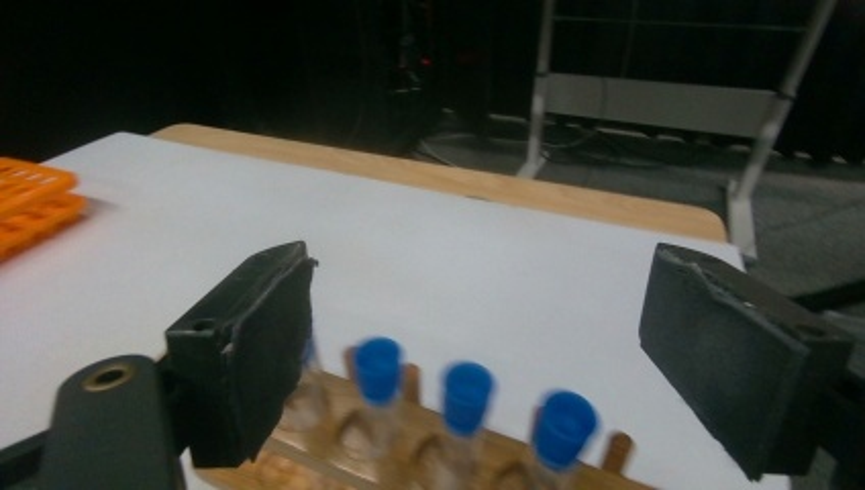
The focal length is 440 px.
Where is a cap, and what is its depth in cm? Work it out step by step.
Location: (566, 421)
Edges: (545, 465), (579, 397)
Apparent size = √((579 − 545)² + (465 − 397)²) = 76 px
Real size ≈ 2.2 cm
Distance from the camera = focal length × real size ÷ apparent size = 440 × 2.2 ÷ 76 = 12.7 cm
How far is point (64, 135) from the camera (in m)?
1.162
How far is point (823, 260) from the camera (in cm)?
133.5
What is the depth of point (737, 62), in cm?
161.4
